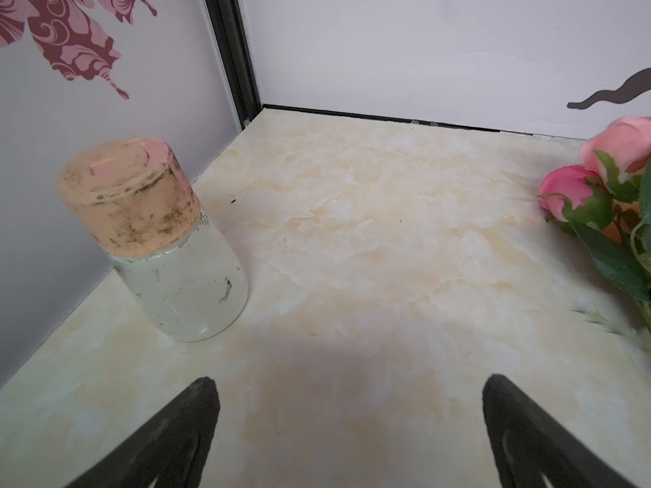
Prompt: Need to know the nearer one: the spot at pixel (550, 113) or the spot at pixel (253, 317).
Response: The spot at pixel (253, 317).

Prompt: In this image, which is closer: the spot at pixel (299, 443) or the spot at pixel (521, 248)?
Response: The spot at pixel (299, 443).

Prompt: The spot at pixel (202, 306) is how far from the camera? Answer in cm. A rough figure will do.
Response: 18 cm.

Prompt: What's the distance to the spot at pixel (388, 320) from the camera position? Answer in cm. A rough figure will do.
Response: 19 cm.

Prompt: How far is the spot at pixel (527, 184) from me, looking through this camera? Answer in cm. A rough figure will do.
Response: 27 cm.

